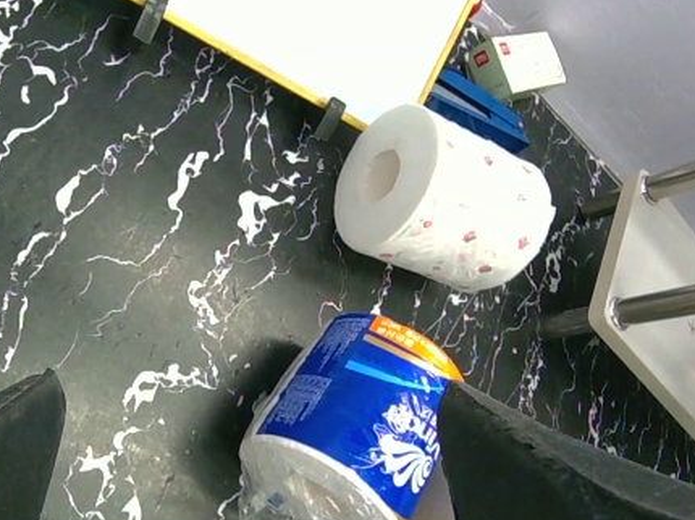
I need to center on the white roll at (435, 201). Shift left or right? right
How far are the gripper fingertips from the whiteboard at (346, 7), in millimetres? 381
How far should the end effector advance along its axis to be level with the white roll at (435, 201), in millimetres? 233
